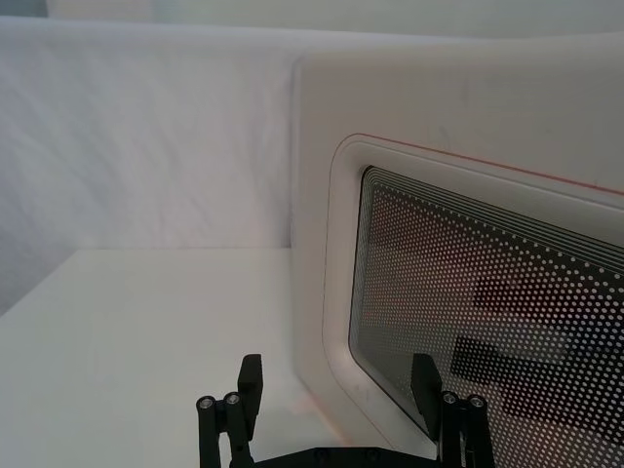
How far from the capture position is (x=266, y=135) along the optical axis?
0.51 m

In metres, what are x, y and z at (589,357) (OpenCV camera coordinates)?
(0.093, 0.042, 0.130)

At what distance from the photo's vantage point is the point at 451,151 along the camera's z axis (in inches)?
6.00

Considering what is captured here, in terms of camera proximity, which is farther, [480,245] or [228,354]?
[228,354]

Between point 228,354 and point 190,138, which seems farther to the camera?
point 190,138

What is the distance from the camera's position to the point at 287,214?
22.07 inches

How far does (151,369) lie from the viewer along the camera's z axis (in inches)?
12.92

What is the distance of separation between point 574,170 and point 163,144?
0.48 metres

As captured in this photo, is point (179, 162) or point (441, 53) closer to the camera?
point (441, 53)

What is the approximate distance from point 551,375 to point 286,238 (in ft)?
1.50

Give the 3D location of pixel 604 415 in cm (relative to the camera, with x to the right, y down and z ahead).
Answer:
(9.7, 6.1, 12.9)

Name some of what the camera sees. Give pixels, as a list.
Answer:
- dotted window (487, 293)

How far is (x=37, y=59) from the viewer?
448 millimetres

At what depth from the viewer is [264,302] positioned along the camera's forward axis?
1.420 feet

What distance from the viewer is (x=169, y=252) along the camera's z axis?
54.9 cm

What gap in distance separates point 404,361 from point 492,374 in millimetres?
51

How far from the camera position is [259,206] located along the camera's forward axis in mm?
552

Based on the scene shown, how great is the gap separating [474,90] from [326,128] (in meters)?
0.10
